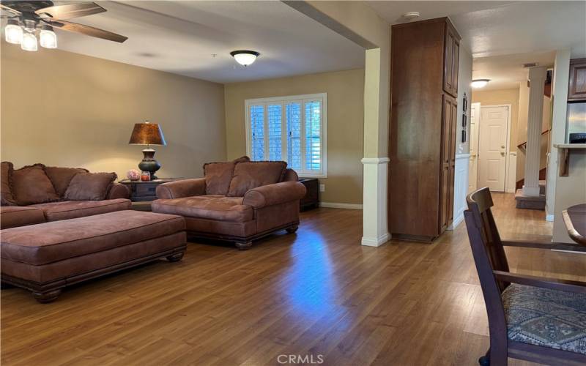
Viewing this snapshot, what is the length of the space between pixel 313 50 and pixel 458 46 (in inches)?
67.5

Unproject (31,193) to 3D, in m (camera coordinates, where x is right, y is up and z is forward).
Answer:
(-2.81, -0.11, 3.92)

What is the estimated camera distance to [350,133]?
602 cm

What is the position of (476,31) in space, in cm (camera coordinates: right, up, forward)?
(203, 168, 403)

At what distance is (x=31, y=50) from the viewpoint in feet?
9.42

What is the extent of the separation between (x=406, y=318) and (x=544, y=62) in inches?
213

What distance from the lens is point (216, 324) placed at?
210 cm

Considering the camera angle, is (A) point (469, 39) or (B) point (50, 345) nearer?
(B) point (50, 345)

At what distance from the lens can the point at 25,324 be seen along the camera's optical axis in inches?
83.6

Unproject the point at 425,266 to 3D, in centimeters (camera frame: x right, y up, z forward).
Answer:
(113, -72, 311)

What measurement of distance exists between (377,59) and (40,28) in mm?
2938

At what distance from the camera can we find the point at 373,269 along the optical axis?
305cm

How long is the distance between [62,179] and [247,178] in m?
2.17

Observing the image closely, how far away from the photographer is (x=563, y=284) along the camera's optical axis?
1.10 meters

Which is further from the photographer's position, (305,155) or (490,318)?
(305,155)

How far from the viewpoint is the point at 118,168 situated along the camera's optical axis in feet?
17.2

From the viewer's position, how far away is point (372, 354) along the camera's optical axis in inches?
70.3

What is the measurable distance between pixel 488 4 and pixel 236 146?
4.86 m

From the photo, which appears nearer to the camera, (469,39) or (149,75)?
(469,39)

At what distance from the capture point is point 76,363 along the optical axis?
5.66 feet

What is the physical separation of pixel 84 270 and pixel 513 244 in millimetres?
2666

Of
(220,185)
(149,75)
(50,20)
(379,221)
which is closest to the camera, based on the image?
(50,20)

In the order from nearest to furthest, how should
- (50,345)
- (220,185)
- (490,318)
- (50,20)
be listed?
(490,318)
(50,345)
(50,20)
(220,185)
